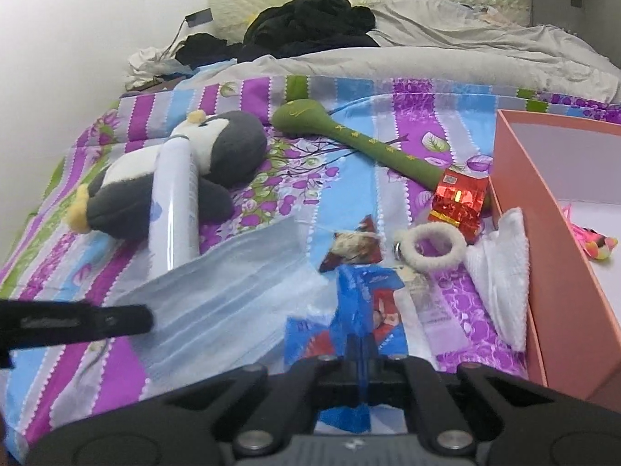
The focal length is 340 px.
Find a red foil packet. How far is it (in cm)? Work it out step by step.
Location: (458, 201)
Edges: (432, 195), (482, 210)
Span in the image = sqrt((482 - 432)^2 + (210 - 195)^2) = 52 px
Real span: about 5.9 cm
Distance from the camera = focal length * real span / span in the image = 340 * 5.9 / 52 = 38.6 cm
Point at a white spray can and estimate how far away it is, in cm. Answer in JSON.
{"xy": [176, 201], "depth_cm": 34.0}
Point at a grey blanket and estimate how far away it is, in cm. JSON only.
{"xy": [442, 54], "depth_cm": 61.5}
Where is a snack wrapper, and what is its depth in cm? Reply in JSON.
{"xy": [355, 247], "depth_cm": 32.9}
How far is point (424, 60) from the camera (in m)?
0.609
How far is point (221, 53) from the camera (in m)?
1.458
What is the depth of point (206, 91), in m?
0.648
